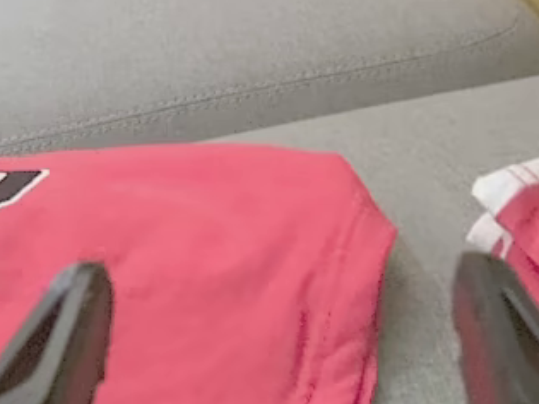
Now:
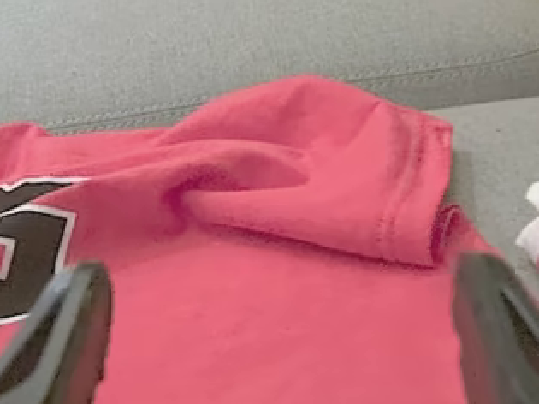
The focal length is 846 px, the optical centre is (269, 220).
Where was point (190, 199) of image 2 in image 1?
moved
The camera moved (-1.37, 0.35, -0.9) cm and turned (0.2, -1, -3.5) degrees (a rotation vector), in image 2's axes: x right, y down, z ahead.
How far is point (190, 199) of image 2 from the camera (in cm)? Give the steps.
Match in image 1: it moved, so can't triangulate
Depth by eye ≈ 30.9 cm
